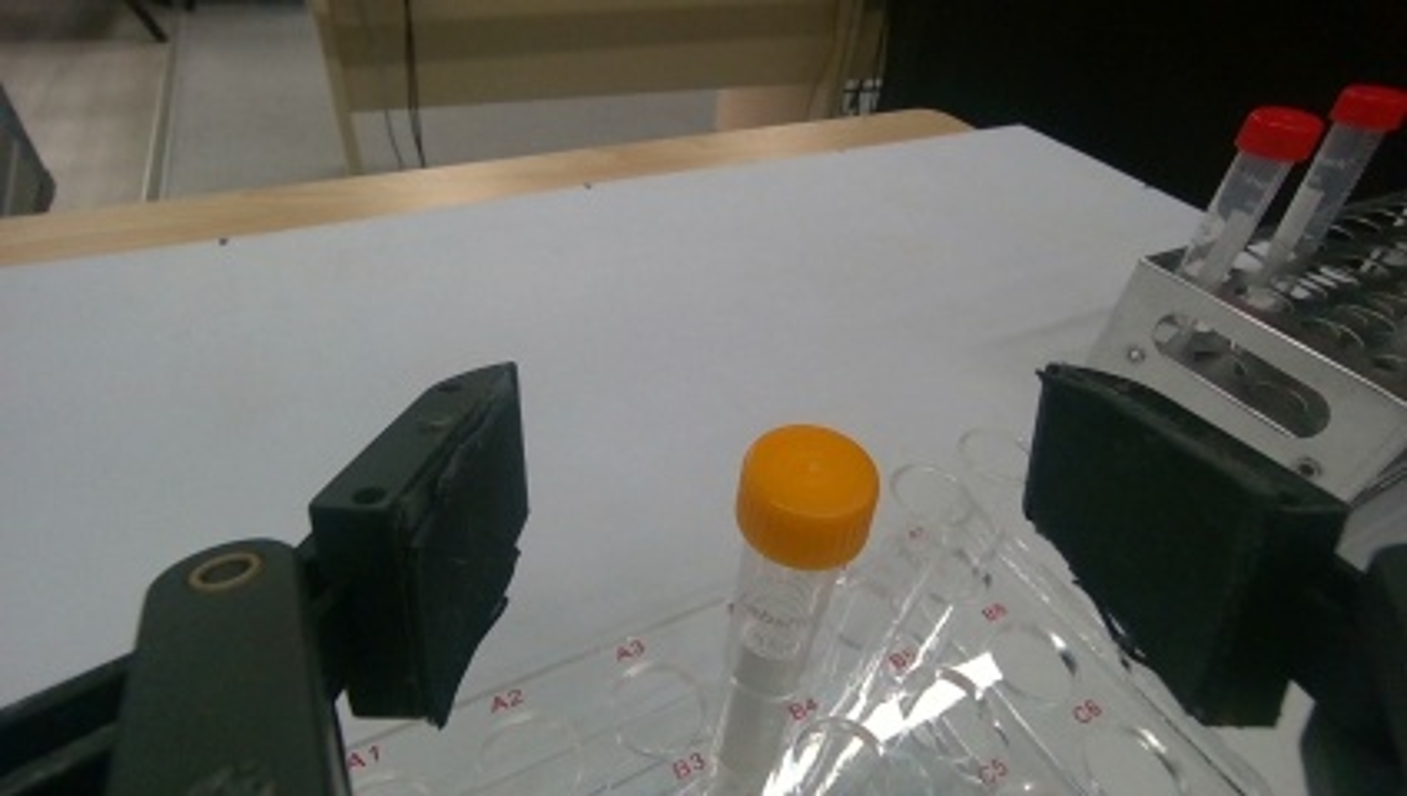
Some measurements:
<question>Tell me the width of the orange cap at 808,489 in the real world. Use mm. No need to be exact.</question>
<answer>20 millimetres</answer>
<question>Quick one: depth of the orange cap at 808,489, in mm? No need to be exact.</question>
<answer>107 millimetres</answer>
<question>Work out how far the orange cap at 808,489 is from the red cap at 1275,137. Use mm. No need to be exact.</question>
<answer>238 millimetres</answer>
